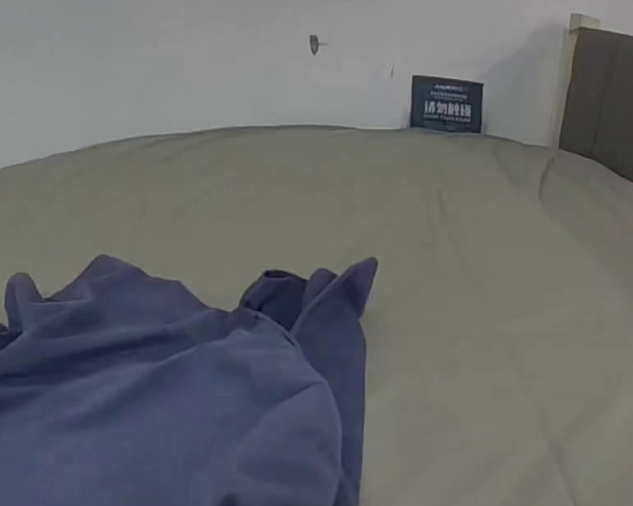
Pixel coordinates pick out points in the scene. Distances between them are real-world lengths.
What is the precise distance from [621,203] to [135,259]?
2.241ft

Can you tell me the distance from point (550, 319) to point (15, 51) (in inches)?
44.60

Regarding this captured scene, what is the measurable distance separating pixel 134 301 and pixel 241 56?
2.718ft

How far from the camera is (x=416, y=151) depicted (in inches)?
31.87

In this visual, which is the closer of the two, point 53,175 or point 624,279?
point 624,279

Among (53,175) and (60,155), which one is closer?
(53,175)

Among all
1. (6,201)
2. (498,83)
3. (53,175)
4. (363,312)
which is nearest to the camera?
(363,312)

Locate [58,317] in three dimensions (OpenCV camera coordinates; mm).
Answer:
(-167, 34, 271)

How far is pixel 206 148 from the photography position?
0.81 metres

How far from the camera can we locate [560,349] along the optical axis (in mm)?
329

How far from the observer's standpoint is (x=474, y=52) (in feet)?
3.39

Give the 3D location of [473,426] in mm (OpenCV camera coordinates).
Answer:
(98, 99, 259)

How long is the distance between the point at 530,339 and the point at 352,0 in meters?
0.89

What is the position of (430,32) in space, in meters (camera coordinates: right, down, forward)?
(0.261, -0.520, 1.007)

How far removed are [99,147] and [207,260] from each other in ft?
2.06

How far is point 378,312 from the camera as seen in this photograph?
13.95 inches

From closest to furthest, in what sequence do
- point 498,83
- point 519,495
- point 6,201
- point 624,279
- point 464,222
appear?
point 519,495, point 624,279, point 464,222, point 6,201, point 498,83

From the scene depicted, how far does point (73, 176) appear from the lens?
704mm

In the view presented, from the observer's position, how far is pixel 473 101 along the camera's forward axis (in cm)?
108.3

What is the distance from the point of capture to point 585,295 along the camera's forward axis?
40.1 cm

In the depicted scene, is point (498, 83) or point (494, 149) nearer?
point (494, 149)

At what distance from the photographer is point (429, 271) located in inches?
16.33

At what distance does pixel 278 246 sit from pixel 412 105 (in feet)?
2.52
